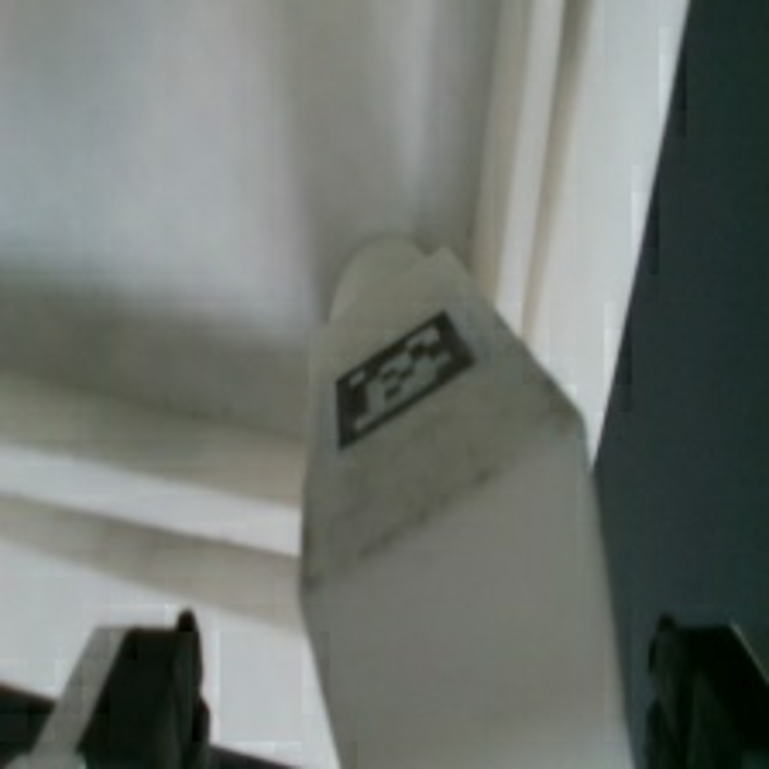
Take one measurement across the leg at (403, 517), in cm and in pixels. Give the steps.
Physical size ≈ 3.1 cm
Endpoints: (302, 532), (591, 492)
Size in pixels = √((591 − 302)² + (532 − 492)²) = 292 px
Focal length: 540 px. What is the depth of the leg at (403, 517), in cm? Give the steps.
Depth = focal length × physical size / size in pixels = 540 × 3.1 / 292 = 5.7 cm
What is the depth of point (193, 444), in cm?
12.8
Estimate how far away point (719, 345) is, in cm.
15.9
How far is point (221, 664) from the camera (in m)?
0.123
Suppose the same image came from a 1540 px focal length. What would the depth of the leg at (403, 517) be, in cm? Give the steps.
Depth = focal length × physical size / size in pixels = 1540 × 3.1 / 292 = 16.3 cm
